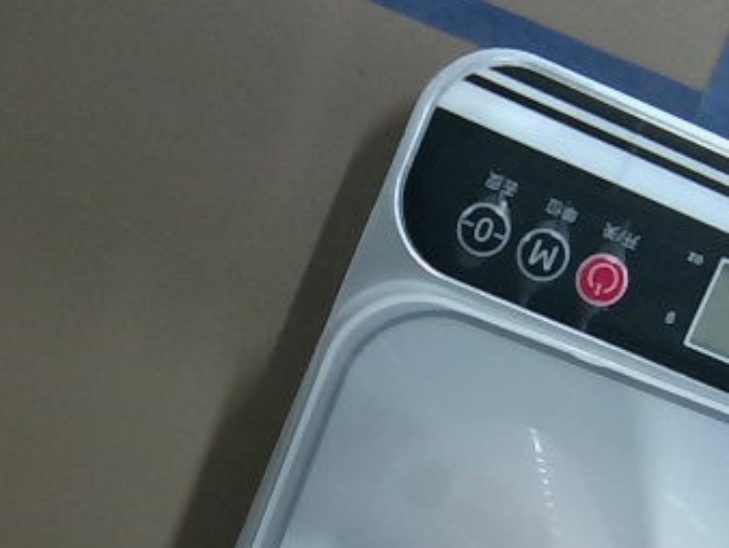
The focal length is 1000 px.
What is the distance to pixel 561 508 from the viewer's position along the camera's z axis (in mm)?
214

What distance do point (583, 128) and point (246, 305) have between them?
0.283 feet

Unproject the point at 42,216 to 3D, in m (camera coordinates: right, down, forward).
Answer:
(-0.073, -0.013, 0.232)

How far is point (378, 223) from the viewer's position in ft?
0.73

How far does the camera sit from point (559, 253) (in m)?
0.22

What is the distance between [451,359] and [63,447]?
3.76 inches

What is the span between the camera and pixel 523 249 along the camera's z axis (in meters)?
0.22

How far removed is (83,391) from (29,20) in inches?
3.31

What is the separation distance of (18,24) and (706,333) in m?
0.17

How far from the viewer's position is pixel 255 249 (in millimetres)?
235

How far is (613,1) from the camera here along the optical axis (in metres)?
0.24

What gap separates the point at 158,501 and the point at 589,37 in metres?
0.15

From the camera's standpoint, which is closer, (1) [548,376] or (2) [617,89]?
(1) [548,376]

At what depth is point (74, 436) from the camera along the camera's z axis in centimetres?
23.6

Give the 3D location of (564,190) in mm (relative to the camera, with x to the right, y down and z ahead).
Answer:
(44, -18, 224)

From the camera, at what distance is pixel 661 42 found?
238mm

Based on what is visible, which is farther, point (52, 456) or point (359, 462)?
point (52, 456)

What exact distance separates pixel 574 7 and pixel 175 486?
146mm

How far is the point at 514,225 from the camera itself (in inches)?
8.79

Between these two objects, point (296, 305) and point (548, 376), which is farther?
point (296, 305)

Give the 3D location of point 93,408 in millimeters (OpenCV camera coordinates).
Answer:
(-64, 32, 236)
